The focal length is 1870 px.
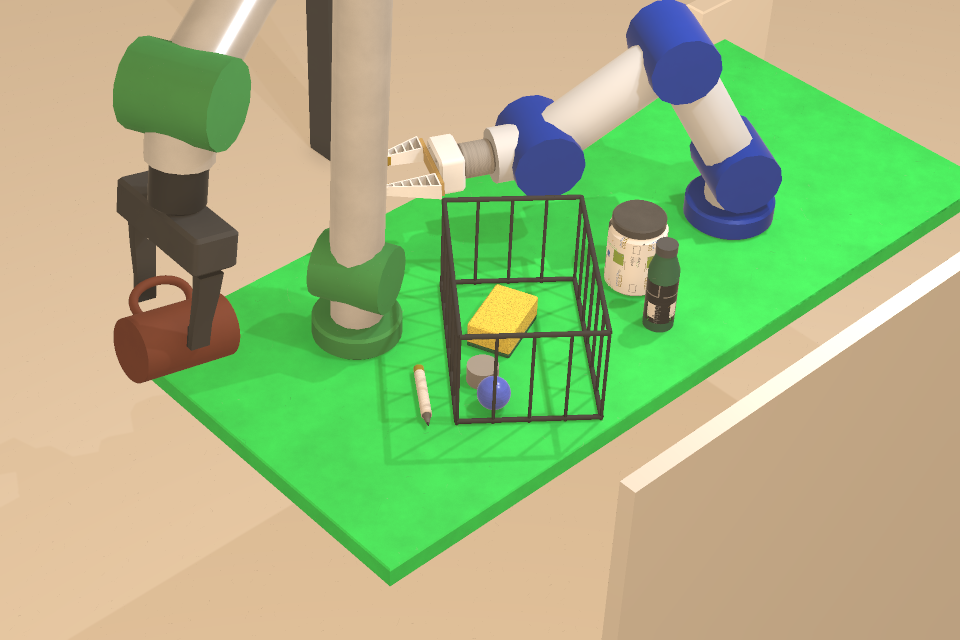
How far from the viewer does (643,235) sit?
253.7cm

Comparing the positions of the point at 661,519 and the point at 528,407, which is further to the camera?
the point at 528,407

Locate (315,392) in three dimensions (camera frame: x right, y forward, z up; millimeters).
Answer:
(-214, 2435, -94)

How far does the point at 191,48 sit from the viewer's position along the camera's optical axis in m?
1.80

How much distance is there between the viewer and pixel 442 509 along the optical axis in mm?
2282

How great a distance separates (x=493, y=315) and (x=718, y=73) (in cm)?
44.6

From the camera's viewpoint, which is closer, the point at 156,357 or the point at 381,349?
the point at 156,357

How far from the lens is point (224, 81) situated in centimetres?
178.3

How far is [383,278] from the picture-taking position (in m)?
2.42

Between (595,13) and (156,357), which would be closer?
(156,357)

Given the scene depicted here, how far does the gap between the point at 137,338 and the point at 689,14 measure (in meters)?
1.00

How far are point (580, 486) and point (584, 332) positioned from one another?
1337mm

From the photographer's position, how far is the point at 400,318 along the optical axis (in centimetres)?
250.4

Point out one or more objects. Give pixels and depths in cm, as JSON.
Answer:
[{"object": "bottle", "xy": [662, 286], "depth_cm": 249.9}, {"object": "jar", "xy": [633, 245], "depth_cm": 254.5}]

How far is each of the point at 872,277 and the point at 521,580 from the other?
121.2 cm

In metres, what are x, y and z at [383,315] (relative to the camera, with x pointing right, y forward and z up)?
(-0.129, 2.505, 0.006)

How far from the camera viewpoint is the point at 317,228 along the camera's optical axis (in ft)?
13.81

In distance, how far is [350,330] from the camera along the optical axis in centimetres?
247.9
